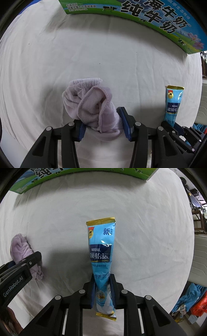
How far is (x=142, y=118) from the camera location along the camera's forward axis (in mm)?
119

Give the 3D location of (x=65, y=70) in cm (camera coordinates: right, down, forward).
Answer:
(-6.6, -2.8, 11.8)

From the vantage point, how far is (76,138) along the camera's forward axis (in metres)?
0.062

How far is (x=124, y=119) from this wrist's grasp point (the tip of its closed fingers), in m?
0.049

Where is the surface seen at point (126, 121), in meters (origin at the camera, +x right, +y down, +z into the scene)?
(0.025, 0.040, 0.083)

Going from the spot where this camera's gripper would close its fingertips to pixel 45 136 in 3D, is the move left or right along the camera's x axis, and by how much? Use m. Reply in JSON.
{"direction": "left", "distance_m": 0.060}

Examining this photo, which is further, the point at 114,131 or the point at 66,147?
the point at 114,131

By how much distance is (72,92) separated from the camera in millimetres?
88

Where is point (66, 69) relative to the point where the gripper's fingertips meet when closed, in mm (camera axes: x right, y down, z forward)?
(-63, -65, -12)

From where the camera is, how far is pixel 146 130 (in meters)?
0.063

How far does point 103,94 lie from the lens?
79mm

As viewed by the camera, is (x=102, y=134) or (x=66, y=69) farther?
(x=66, y=69)

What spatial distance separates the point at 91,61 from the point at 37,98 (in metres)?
0.127

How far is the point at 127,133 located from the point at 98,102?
0.046 meters

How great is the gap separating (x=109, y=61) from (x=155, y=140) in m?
0.123

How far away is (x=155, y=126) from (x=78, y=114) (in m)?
0.144

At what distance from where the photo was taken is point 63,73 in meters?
0.118

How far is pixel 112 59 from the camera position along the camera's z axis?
0.400 ft

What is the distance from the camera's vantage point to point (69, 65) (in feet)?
0.392

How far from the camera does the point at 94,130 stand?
87 millimetres

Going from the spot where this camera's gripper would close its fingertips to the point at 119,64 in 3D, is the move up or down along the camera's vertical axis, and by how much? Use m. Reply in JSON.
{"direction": "up", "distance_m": 0.071}

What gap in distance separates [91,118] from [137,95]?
3.19 inches

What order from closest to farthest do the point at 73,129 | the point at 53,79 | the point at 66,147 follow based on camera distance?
the point at 66,147, the point at 73,129, the point at 53,79

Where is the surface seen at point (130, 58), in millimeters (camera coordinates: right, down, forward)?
(43, -48, 124)

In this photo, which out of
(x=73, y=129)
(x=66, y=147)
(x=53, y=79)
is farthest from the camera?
(x=53, y=79)

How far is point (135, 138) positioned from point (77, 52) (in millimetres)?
146
